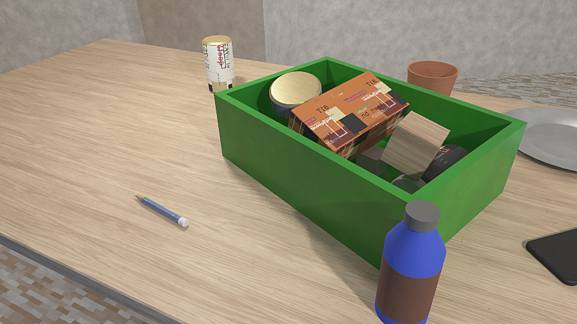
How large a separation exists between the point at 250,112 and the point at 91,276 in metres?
0.299

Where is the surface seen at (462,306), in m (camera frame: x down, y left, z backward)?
(0.160, -0.191, -0.430)

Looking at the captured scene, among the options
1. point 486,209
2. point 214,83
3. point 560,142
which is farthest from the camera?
point 214,83

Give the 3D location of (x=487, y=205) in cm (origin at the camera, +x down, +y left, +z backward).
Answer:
(6.3, -29.1, -56.9)

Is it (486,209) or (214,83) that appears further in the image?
(214,83)

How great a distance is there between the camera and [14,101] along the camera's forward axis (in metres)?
0.915

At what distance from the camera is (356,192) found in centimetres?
45.0

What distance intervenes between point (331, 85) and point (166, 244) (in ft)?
1.442

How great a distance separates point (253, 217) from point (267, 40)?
132.3 cm

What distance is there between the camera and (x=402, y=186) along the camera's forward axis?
1.717 ft

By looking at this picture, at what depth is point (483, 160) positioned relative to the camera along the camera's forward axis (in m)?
0.470

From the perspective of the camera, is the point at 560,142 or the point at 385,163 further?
the point at 560,142

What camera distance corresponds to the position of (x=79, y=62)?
1138 millimetres

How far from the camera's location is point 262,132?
0.561m

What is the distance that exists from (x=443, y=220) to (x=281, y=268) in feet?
0.669

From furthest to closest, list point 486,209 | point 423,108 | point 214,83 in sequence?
point 214,83 > point 423,108 > point 486,209

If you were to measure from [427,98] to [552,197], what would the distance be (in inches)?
9.25

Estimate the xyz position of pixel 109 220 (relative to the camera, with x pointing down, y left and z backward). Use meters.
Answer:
(0.085, 0.259, -0.561)

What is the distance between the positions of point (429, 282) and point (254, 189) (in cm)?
32.0

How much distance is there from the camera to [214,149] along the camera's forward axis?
0.717 meters

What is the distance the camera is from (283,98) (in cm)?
61.3

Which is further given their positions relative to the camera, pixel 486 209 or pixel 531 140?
pixel 531 140

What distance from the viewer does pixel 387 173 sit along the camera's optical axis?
2.083ft
